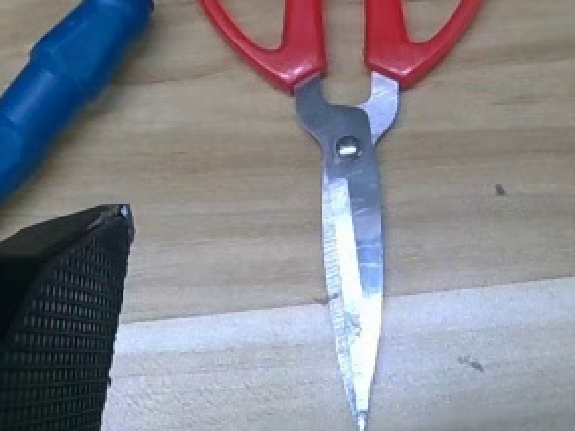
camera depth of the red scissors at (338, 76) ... 21.3 cm.
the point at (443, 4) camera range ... 21.5 cm.
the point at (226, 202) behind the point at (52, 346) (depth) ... 12.7 cm.
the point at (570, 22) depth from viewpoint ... 21.0 cm.
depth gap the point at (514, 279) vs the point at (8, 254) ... 11.4 cm.
